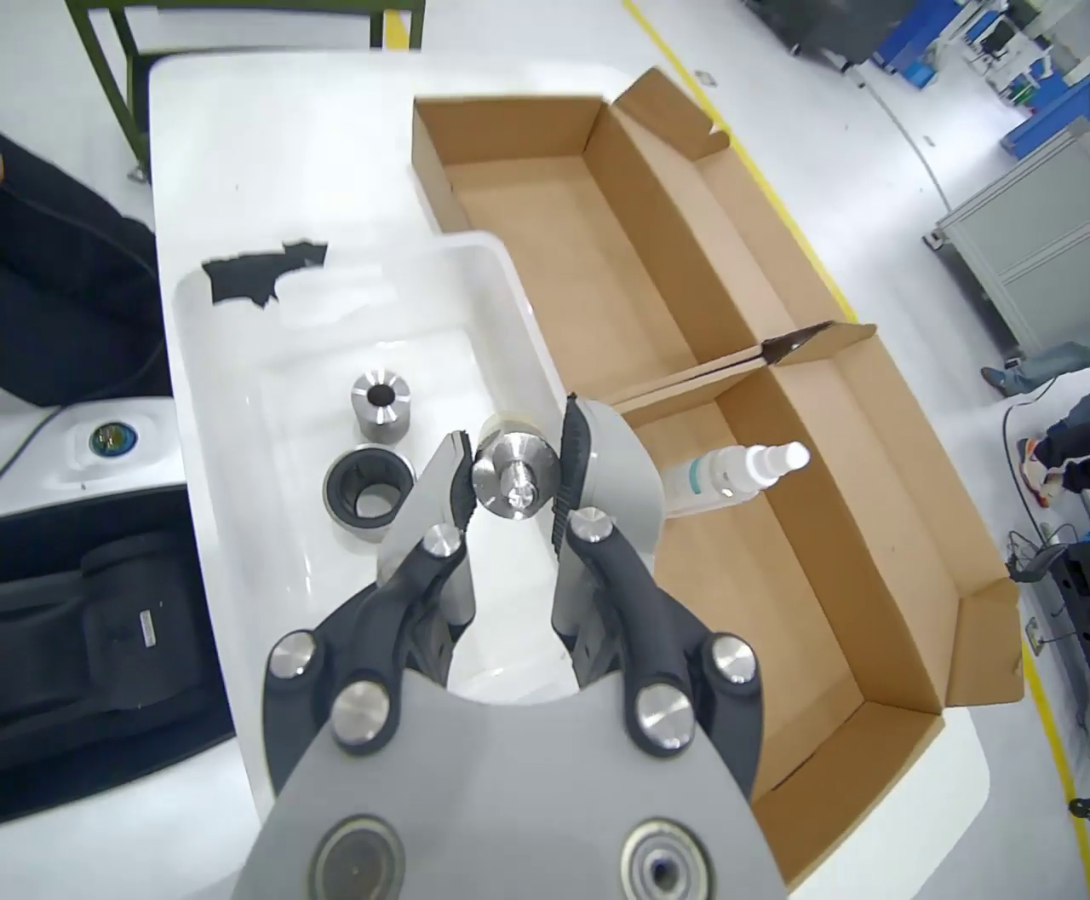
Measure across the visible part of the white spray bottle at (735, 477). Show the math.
True size ≈ 3.8 cm
Opposite edges: (728, 446), (742, 502)
Size in pixels = √((742 - 728)² + (502 - 446)²) = 58 px
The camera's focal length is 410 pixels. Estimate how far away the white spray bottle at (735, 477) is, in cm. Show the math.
Depth = focal length · true size / size in pixels = 410 · 3.8 / 58 = 26.9 cm
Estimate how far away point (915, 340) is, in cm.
160.0
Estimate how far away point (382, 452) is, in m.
0.240
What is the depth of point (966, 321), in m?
1.788
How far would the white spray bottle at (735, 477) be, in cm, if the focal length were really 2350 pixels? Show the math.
Depth = focal length · true size / size in pixels = 2350 · 3.8 / 58 = 154.0 cm
